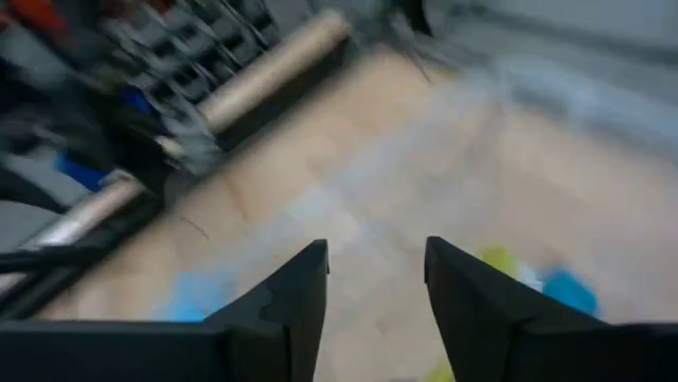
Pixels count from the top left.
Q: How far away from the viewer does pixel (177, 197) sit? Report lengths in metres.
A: Depth: 0.475 m.
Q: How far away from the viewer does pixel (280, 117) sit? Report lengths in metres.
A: Depth: 0.489 m.
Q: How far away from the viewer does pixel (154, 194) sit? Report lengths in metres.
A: Depth: 0.464 m.
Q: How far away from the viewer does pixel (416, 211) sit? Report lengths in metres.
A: Depth: 0.324 m.
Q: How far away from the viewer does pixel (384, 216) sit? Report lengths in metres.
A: Depth: 0.334 m.
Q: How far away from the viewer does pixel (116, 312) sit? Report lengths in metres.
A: Depth: 0.398 m.
